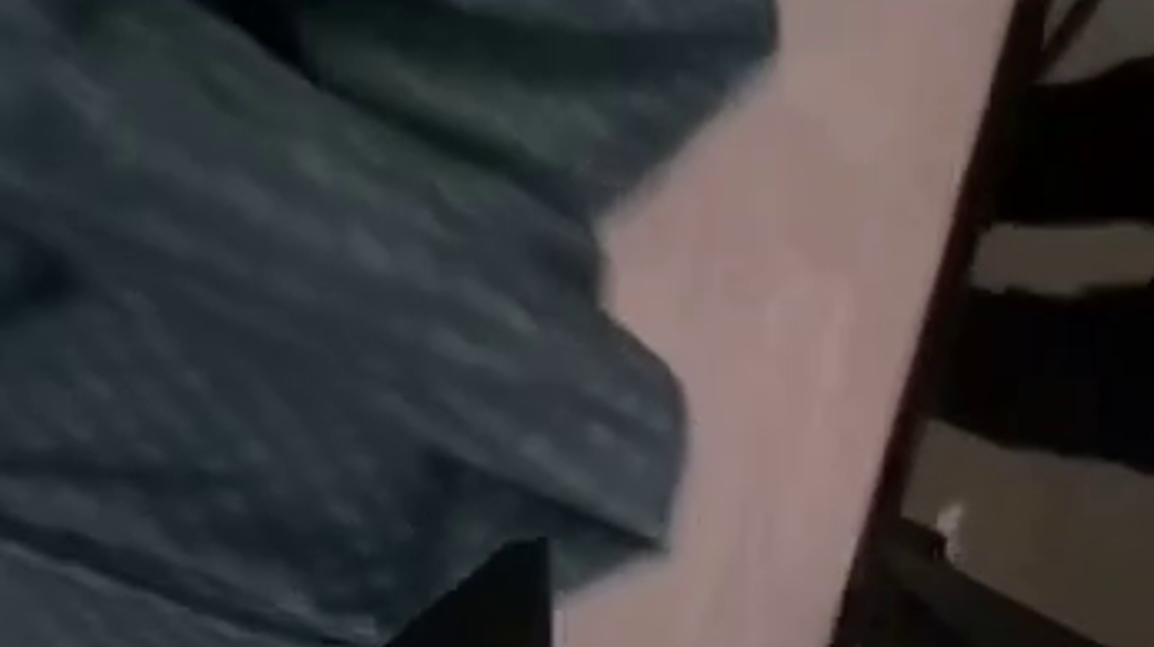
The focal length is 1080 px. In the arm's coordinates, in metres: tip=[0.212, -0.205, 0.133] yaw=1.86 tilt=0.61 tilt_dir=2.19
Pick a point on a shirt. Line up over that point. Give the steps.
Shirt: pixel (85, 228)
Where the gripper would land: (324, 413)
Error right in the picture: about -0.042 m
Error up in the picture: about 0.038 m
Picture right, in the arm's axes = (cos(yaw), sin(yaw)) = (cos(1.86), sin(1.86)) = (-0.285, 0.958)
Picture up, in the arm's axes = (-sin(yaw), cos(yaw)) = (-0.958, -0.285)
Move = error right * picture right + error up * picture up = -0.042 * (-0.285, 0.958) + 0.038 * (-0.958, -0.285) = (-0.024, -0.051) m
Target = tip + move = (0.212, -0.205) + (-0.024, -0.051) = (0.188, -0.256) m
Distance to move = sqrt((-0.024)^2 + (-0.051)^2) = 0.056 m
Lined up already (within 0.02 m)? 0.056 >= 0.02, so no
